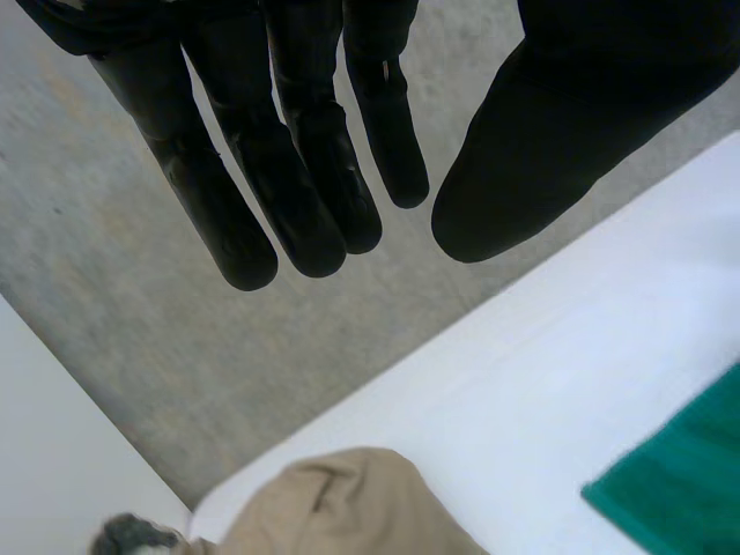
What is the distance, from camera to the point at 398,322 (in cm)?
75.8

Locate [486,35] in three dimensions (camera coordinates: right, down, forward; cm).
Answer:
(18.2, -39.0, 71.3)

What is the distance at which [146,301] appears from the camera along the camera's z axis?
2.142 ft

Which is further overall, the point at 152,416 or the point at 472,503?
the point at 152,416

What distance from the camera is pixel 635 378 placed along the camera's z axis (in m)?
0.468

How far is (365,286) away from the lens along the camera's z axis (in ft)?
2.397

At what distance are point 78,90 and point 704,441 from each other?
2.572ft

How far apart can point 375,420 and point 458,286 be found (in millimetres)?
270

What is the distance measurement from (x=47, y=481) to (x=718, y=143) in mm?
1165

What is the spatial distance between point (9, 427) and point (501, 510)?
1.695 ft

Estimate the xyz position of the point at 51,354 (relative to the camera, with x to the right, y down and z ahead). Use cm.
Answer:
(-44.6, 10.2, 62.7)

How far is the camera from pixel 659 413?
1.371 ft

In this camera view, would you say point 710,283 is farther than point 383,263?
No

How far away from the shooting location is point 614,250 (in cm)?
71.2

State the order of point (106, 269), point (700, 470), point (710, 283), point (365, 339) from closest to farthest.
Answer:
point (700, 470) → point (710, 283) → point (106, 269) → point (365, 339)

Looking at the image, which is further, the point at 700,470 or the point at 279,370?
the point at 279,370

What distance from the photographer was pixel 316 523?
1.320ft

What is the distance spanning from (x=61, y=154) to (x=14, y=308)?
220 millimetres

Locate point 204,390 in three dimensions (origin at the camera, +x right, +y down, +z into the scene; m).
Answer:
(-0.257, 0.167, 0.695)

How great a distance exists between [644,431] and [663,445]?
0.078 feet

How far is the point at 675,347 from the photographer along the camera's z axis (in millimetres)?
476

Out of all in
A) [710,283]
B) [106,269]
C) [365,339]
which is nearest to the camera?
[710,283]

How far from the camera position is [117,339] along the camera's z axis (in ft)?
2.141
